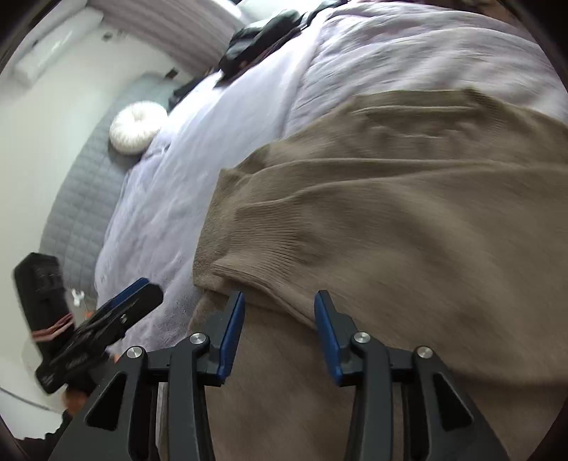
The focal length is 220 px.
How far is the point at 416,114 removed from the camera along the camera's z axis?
0.427 ft

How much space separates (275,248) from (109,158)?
132.4 cm

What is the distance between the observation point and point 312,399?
4.46 inches

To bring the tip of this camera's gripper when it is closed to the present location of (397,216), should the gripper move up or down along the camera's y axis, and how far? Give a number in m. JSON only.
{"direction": "up", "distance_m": 0.053}

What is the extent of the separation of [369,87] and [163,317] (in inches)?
15.04

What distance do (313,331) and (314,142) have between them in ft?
0.54

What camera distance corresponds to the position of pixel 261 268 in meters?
0.18

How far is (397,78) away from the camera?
0.504ft

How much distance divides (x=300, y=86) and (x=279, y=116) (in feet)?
0.23

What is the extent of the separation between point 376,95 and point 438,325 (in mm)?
194

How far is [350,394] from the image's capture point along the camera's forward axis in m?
0.10

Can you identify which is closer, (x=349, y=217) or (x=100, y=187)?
(x=349, y=217)

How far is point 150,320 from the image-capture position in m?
0.28

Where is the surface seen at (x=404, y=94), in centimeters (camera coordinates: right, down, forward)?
(11.3, -13.1, 13.7)

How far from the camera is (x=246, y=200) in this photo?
0.22 meters

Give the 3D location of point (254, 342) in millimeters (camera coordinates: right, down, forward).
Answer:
(-19, 80, 159)

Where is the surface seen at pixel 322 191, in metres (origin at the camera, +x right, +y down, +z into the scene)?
(0.035, -0.039, 0.167)

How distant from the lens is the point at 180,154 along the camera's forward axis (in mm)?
439

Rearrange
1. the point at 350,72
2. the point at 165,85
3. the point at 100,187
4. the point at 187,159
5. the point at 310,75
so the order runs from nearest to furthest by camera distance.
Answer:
1. the point at 350,72
2. the point at 310,75
3. the point at 187,159
4. the point at 100,187
5. the point at 165,85

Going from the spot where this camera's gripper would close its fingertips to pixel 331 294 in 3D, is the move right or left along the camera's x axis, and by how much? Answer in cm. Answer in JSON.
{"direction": "right", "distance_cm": 3.3}

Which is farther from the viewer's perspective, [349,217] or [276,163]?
[276,163]

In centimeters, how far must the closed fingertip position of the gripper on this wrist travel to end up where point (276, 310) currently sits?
3.2

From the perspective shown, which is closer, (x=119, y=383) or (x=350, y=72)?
(x=119, y=383)

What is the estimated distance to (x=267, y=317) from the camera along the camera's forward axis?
15.9 cm

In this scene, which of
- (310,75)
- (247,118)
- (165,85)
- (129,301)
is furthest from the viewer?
(165,85)

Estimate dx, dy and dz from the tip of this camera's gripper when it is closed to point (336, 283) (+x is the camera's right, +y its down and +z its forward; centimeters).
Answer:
(3.7, -0.9, 0.7)

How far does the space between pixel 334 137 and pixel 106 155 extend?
134.7 centimetres
